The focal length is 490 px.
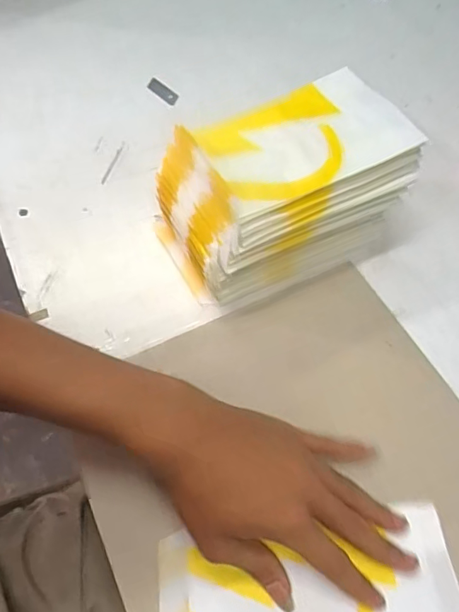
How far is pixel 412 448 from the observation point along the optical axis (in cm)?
36.2

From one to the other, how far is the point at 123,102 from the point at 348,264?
318 millimetres

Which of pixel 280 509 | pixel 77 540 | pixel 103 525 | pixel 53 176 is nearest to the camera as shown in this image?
pixel 280 509

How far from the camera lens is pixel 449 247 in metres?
0.458

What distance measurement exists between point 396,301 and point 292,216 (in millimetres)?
133

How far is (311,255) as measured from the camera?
0.435m

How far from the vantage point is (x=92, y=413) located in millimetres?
291

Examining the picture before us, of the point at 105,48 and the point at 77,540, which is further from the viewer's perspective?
the point at 105,48

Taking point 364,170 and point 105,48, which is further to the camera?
point 105,48

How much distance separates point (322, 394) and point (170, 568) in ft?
0.536

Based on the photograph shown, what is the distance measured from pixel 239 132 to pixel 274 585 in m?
0.330

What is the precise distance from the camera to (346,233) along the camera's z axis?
1.419 feet

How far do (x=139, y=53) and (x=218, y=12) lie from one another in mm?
110

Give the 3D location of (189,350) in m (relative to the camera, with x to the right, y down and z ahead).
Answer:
(-0.033, 0.037, 0.406)

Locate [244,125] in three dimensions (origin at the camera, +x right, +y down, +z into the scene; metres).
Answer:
(0.012, -0.149, 0.405)

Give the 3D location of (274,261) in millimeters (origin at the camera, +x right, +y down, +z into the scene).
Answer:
(39, -38, 419)

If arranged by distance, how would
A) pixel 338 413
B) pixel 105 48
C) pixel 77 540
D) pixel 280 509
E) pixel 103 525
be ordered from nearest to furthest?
pixel 280 509 < pixel 103 525 < pixel 338 413 < pixel 77 540 < pixel 105 48

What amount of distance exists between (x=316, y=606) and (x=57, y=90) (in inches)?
22.96

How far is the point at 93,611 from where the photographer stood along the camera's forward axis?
387mm

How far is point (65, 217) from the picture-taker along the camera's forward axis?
1.603ft

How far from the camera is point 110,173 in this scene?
51.2 cm

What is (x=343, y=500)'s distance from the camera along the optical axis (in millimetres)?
314

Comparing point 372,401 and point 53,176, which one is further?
point 53,176
